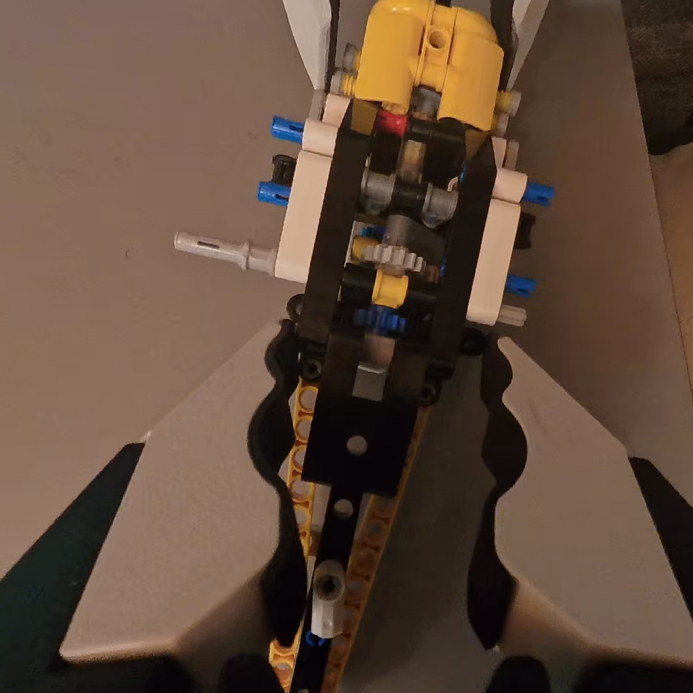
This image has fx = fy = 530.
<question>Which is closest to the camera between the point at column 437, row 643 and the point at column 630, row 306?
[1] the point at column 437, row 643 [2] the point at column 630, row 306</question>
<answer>1</answer>
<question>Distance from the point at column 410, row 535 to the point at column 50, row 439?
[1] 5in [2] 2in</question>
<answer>1</answer>
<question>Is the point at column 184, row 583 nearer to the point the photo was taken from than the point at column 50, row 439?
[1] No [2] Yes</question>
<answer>2</answer>
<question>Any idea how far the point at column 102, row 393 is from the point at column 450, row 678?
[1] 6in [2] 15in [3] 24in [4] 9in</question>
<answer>1</answer>
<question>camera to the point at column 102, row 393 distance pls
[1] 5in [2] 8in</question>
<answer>2</answer>
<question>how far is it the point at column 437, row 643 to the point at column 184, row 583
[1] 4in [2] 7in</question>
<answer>1</answer>
